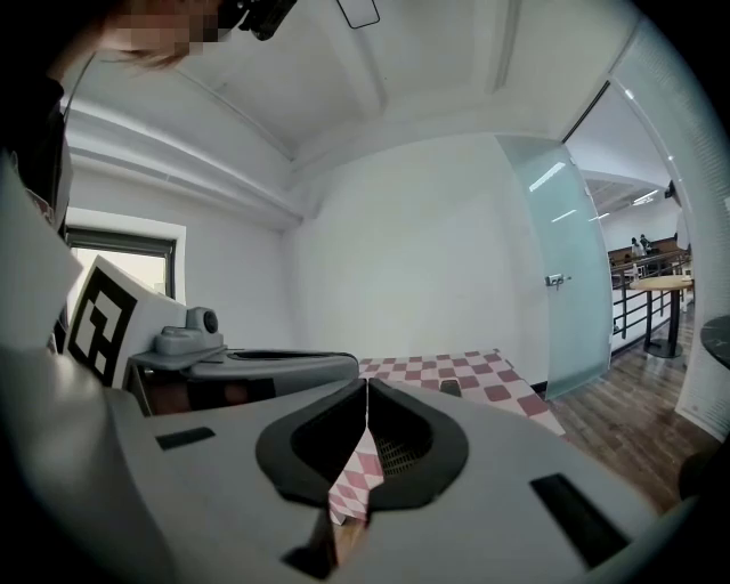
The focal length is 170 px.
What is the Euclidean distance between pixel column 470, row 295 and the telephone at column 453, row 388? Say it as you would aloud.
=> one hundred three centimetres
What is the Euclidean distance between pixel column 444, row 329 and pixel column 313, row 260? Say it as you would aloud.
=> one hundred thirty-six centimetres
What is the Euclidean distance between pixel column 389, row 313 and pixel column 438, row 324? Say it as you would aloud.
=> forty-one centimetres
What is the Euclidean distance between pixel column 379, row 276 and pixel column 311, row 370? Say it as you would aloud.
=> one hundred thirty-nine centimetres
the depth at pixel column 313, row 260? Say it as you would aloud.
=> one hundred sixty-seven centimetres
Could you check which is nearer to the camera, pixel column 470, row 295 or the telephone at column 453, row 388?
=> the telephone at column 453, row 388
